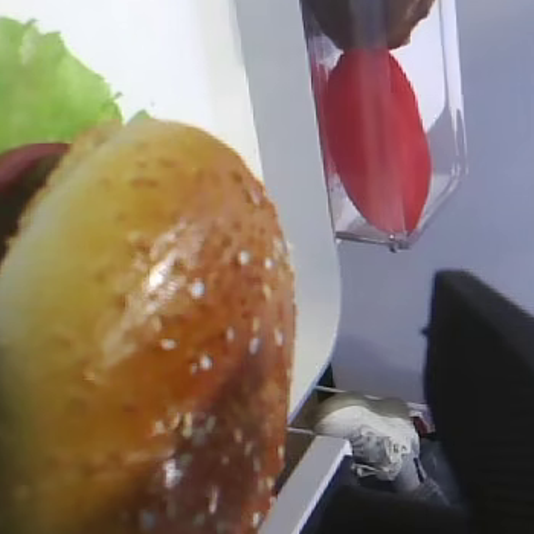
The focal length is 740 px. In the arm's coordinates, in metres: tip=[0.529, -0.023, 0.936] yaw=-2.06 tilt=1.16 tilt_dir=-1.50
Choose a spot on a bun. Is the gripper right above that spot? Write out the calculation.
Bun: pixel (127, 431)
Where the gripper would land: (225, 353)
Gap right in the image ≈ -0.029 m
Gap up in the image ≈ -0.007 m
Image right, in the arm's axes = (cos(yaw), sin(yaw)) = (cos(-2.06), sin(-2.06)) = (-0.470, -0.883)
Image up, in the arm's axes = (-sin(yaw), cos(yaw)) = (0.883, -0.470)
Move = gap right · image right + gap up · image up = -0.029 · (-0.470, -0.883) + (-0.007) · (0.883, -0.470) = (0.007, 0.029) m
New position = tip + move = (0.529, -0.023) + (0.007, 0.029) = (0.536, 0.006) m
Distance to move = √(0.007² + 0.029²) = 0.030 m
Lined up (within 0.02 m)? 0.030 ≥ 0.02, so no
